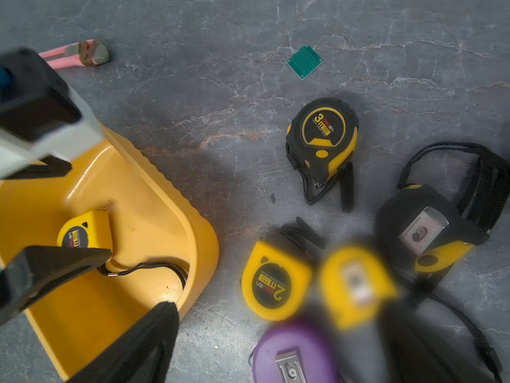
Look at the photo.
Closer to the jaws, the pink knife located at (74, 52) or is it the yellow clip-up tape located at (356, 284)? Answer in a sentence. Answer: That would be the yellow clip-up tape.
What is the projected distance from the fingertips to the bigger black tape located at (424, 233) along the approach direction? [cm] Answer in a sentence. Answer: It's 7.8 cm.
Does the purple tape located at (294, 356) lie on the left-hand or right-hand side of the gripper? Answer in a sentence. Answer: Pretty sure it's right.
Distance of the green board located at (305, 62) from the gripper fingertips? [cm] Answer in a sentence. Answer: It measures 24.6 cm.
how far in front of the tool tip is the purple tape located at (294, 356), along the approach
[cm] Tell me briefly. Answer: Around 4.3 cm forward.
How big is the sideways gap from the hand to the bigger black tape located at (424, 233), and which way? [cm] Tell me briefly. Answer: Roughly 11.2 cm right.
